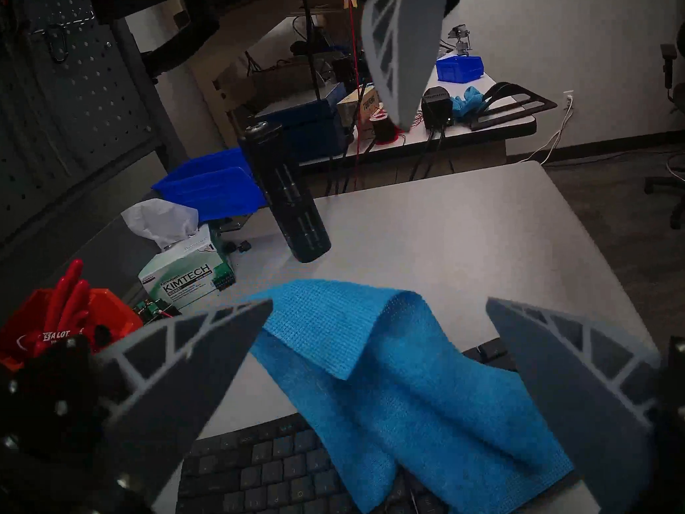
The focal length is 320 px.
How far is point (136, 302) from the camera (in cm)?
41.9
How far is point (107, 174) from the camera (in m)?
0.421
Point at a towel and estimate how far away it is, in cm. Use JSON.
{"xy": [456, 432], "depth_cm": 18.1}
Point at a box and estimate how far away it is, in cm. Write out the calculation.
Pixel: (188, 270)
Edge pixels: (151, 297), (222, 250)
Apparent size = sqrt((222 - 151)^2 + (297 - 250)^2) = 85 px
True size ≈ 12.4 cm
Distance = focal length * true size / apparent size = 320 * 12.4 / 85 = 46.7 cm
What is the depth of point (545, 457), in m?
0.175
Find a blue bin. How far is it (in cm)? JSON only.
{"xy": [215, 184], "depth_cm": 46.0}
